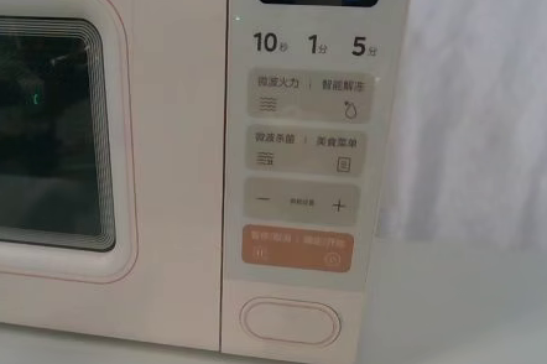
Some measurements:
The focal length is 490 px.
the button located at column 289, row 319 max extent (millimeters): 58
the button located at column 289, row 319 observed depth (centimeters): 27.9
